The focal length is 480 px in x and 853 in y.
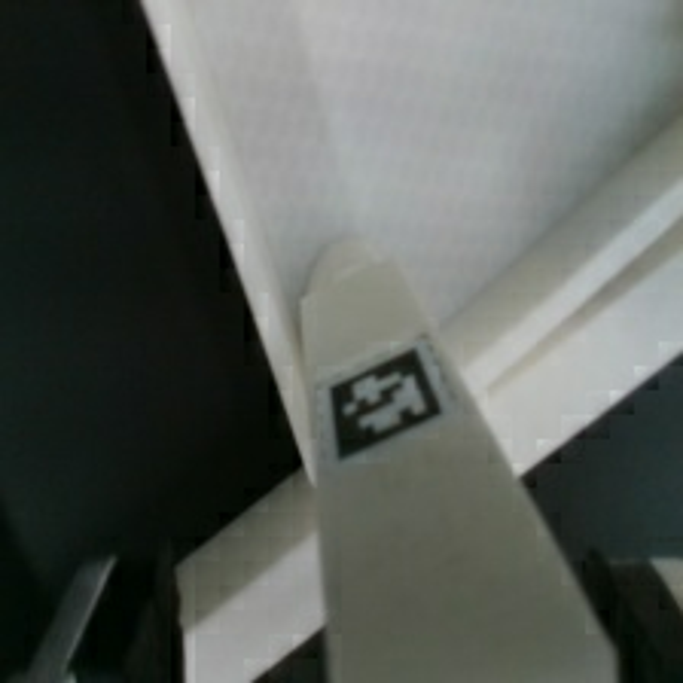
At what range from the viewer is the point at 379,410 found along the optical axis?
9.7 cm

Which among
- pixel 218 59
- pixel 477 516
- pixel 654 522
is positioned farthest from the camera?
pixel 654 522

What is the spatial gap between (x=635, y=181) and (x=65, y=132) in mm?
190

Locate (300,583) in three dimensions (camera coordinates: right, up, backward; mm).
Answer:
(-15, -47, -162)

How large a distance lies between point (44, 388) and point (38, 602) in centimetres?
5.0

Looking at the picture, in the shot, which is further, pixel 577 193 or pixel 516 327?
pixel 577 193

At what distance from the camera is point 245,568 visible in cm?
16.5

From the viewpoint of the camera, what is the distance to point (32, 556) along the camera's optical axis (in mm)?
179

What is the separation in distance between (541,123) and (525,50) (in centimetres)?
1.6

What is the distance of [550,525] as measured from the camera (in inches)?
7.97

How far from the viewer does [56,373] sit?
0.17m

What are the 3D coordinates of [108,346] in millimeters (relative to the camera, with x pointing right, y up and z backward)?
(-83, -2, -168)

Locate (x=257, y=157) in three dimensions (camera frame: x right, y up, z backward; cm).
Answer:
(-3.0, 3.4, -16.1)

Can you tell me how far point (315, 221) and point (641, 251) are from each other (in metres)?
0.11

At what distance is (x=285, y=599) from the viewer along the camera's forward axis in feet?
0.53

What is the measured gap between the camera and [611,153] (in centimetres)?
17.5

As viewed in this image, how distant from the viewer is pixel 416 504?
77mm

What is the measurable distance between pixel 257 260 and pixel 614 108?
0.13m

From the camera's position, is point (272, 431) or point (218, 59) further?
point (272, 431)

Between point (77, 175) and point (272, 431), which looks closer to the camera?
point (77, 175)

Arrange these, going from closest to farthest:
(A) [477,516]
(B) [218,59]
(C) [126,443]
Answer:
(A) [477,516], (B) [218,59], (C) [126,443]

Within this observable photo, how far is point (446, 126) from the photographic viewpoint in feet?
0.55
